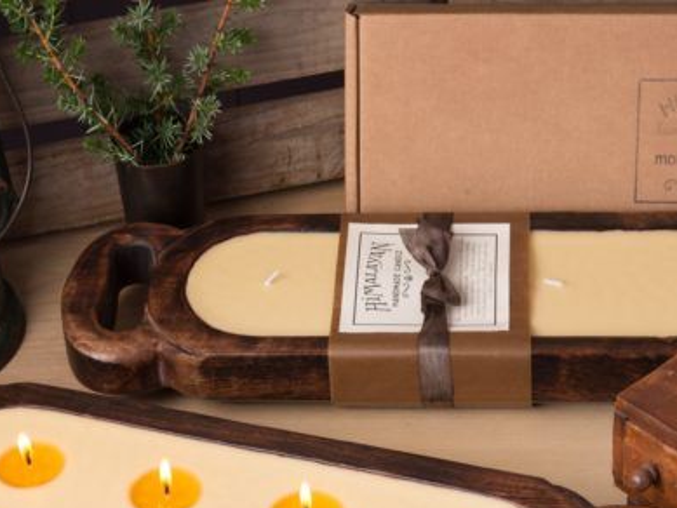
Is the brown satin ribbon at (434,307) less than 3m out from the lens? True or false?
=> True.
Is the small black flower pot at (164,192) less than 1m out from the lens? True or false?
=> False.
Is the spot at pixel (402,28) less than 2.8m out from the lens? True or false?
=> True.
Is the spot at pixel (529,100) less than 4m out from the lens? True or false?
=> True.
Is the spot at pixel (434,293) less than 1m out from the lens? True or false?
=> False.
